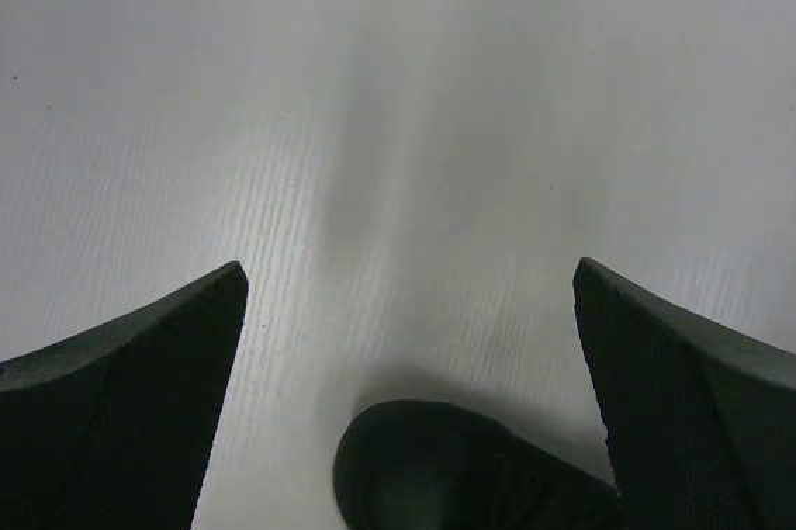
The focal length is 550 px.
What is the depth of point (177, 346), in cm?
10.5
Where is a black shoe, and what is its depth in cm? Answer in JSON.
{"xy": [424, 468], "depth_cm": 27.7}
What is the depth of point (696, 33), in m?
0.309
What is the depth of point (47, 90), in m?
0.280
